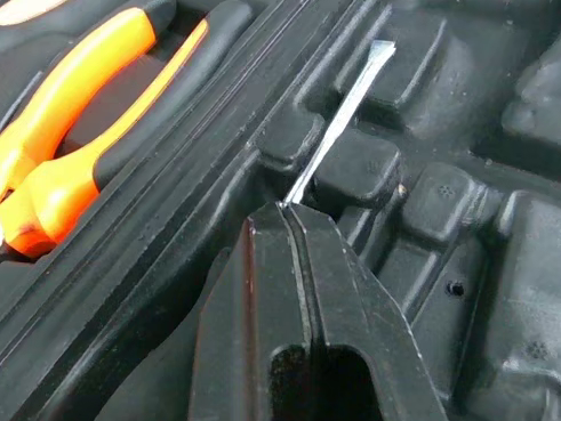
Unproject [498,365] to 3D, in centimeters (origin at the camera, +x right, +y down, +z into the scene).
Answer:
(3.7, 2.6, 8.0)

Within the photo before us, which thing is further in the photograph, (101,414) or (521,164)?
(521,164)

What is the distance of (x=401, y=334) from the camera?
63mm

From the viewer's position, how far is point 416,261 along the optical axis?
3.75 inches

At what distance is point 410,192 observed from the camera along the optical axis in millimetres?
101

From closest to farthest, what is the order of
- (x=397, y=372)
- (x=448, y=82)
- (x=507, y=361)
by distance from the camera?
(x=397, y=372)
(x=507, y=361)
(x=448, y=82)

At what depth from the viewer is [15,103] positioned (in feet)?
0.414

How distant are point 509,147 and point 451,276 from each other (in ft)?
0.133

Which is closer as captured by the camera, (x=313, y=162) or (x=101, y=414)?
(x=101, y=414)

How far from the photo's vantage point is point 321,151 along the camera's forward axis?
0.110 metres

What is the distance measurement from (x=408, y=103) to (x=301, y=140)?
0.035 metres

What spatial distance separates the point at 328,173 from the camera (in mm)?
106

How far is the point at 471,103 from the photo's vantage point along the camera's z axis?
12.7 centimetres

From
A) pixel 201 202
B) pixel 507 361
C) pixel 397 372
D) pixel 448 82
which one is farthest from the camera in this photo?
pixel 448 82

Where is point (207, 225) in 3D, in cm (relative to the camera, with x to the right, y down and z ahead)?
(-1.7, 0.3, 10.1)

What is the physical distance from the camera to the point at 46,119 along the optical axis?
12.3 centimetres

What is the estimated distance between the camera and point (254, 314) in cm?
6.2

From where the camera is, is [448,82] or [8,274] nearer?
[8,274]

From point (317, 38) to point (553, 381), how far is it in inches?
3.77

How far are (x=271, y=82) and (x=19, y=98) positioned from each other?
0.076m

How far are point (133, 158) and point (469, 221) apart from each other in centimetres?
7.8

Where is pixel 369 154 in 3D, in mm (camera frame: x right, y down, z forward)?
(21, -13, 107)

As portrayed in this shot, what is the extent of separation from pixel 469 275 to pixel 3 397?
9.2 cm
